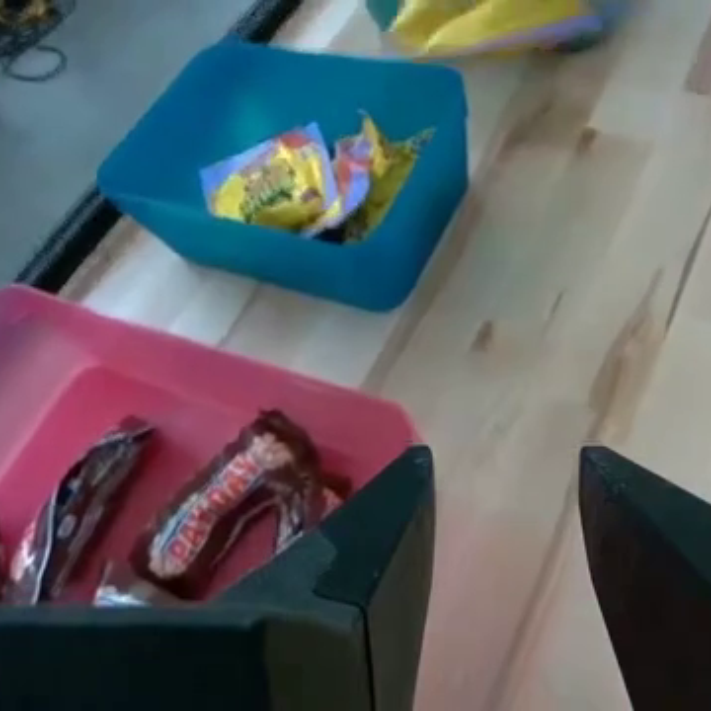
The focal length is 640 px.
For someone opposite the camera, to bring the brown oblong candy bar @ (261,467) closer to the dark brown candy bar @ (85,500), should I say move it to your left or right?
right
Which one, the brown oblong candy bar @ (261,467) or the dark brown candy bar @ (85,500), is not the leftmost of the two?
the brown oblong candy bar
